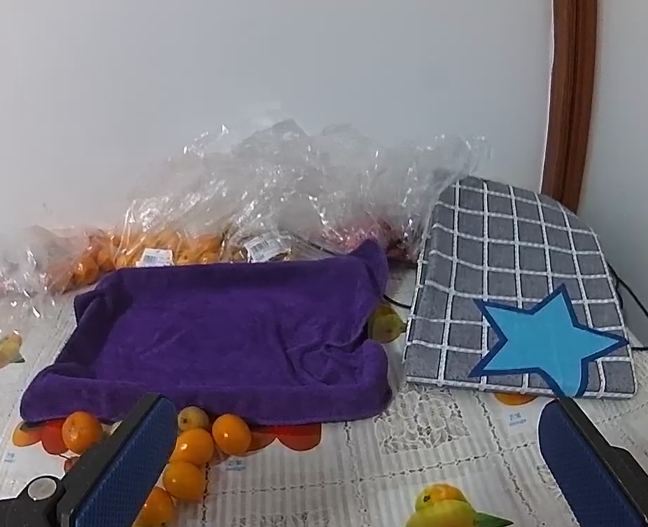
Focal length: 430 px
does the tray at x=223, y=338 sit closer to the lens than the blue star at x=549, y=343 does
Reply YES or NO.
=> NO
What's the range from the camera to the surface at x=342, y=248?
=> Roughly 56 cm
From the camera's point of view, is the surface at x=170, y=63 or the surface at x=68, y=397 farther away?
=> The surface at x=170, y=63
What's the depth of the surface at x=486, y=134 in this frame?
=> Roughly 65 cm
